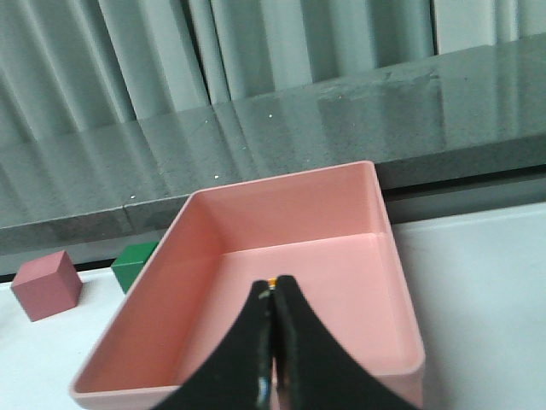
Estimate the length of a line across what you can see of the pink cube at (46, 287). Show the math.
Physical size ~ 7.9 cm
Endpoints: (37, 259), (56, 313)
Size in pixels = sqrt((56 - 37)**2 + (313 - 259)**2) = 57 px
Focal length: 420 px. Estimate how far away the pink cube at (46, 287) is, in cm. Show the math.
Distance from the camera = focal length * physical size / size in pixels = 420 * 7.9 / 57 = 58.2 cm
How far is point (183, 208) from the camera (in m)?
0.52
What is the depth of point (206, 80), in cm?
115.0
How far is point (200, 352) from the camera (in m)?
0.43
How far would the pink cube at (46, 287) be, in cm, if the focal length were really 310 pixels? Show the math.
Distance from the camera = focal length * physical size / size in pixels = 310 * 7.9 / 57 = 43.0 cm
